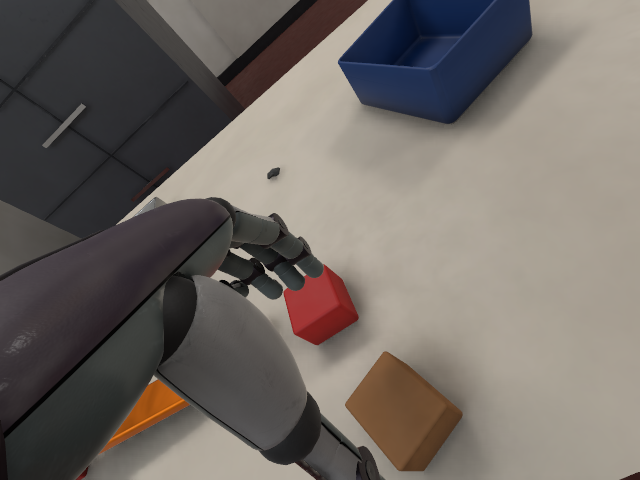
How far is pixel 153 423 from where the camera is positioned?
0.392 metres

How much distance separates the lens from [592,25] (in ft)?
1.198

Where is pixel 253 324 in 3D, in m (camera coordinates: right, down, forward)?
(-0.018, 0.023, 0.086)

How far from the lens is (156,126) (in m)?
1.934

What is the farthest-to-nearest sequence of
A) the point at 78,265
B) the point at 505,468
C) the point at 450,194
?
1. the point at 450,194
2. the point at 505,468
3. the point at 78,265

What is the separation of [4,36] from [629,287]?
2.348m

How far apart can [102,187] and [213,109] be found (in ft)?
2.985

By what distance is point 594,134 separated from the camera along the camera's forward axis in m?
0.300

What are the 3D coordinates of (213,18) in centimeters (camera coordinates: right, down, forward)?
(-113.4, -235.9, 337.2)

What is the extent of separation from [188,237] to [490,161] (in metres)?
0.352

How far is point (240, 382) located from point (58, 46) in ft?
7.210

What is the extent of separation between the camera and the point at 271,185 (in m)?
0.581

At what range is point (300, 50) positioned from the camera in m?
3.016

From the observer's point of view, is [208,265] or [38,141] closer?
[208,265]

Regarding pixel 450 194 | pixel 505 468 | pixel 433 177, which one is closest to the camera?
pixel 505 468

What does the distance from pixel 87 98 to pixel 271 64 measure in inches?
79.17

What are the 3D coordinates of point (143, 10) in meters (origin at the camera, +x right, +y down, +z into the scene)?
(-1.030, -1.339, 1.848)

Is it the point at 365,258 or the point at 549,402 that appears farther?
the point at 365,258

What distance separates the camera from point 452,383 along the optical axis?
0.262 m

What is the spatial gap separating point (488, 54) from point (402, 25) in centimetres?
20.2

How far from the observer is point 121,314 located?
2.47 inches

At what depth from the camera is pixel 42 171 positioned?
1.922 meters

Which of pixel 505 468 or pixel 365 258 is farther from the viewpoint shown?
pixel 365 258
